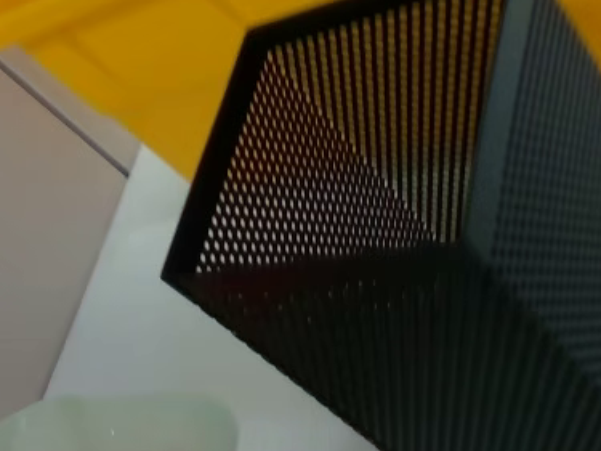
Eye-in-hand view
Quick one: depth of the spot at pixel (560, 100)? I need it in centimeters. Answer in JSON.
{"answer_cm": 20.1}
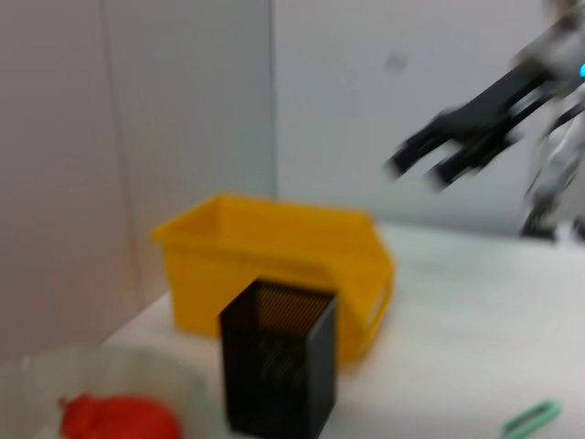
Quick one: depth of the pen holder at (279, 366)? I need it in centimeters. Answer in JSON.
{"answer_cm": 40.2}
